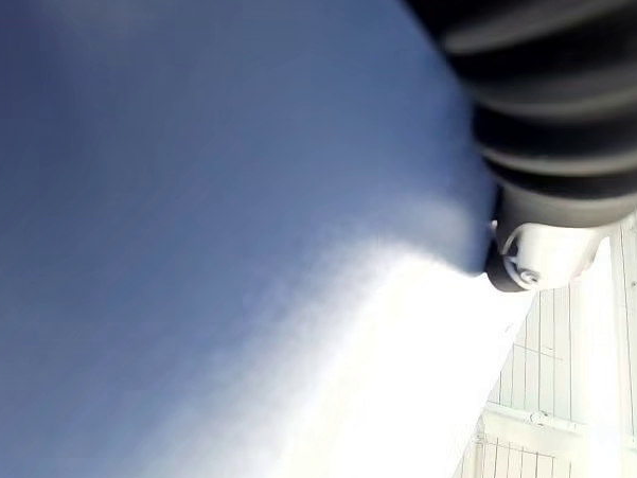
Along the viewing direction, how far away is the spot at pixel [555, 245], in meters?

I'd estimate 0.077 meters.

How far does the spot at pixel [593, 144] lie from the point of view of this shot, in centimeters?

5.4 centimeters, roughly.

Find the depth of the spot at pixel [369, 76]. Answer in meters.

Looks like 0.046 meters.

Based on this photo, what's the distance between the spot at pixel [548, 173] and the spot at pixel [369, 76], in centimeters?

It's about 4.8 centimeters.

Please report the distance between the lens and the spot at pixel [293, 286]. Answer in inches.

It's 2.0 inches away.

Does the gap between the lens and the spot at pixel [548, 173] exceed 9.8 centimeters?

no

